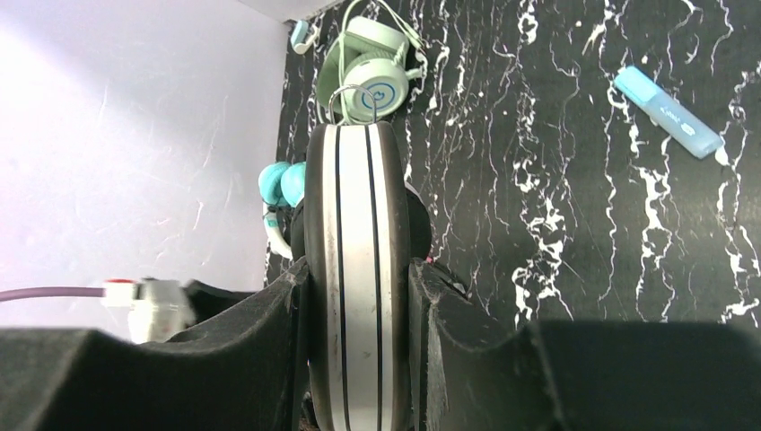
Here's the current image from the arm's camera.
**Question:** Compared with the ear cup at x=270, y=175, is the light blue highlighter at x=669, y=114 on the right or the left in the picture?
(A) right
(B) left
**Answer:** (A)

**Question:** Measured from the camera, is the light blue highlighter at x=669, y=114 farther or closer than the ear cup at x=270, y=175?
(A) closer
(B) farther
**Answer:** (A)

